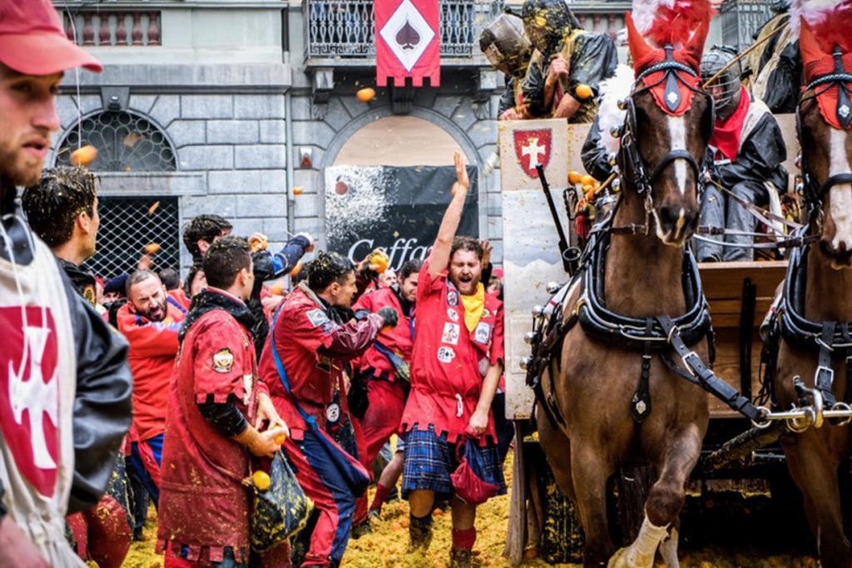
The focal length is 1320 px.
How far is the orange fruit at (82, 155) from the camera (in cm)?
982.8
